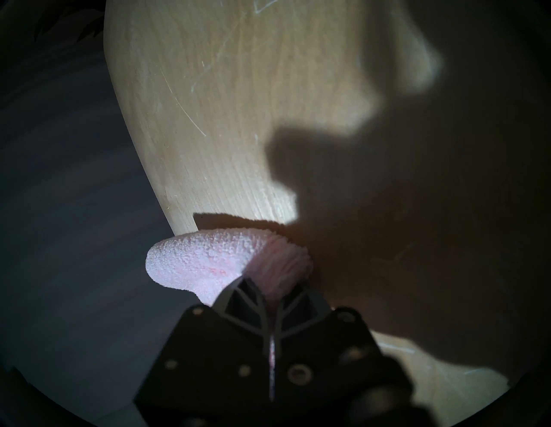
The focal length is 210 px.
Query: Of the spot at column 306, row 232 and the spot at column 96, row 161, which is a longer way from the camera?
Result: The spot at column 96, row 161, it's more distant.
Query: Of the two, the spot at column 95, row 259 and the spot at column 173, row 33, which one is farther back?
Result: The spot at column 95, row 259 is further.
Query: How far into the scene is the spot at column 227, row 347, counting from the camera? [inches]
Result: Estimated at 2.4 inches.
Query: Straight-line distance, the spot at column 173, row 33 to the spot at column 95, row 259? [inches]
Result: Best guess: 35.6 inches.
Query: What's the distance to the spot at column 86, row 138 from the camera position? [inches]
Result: Approximately 26.2 inches.
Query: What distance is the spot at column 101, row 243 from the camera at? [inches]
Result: Roughly 28.1 inches from the viewpoint.
